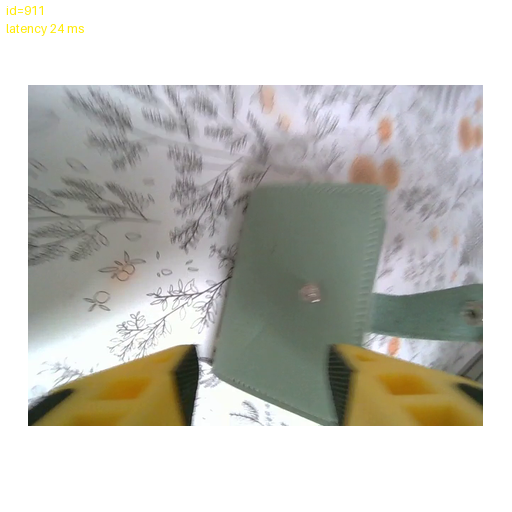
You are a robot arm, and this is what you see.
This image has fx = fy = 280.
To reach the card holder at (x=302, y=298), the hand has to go right.
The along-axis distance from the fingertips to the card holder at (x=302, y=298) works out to 3.7cm.
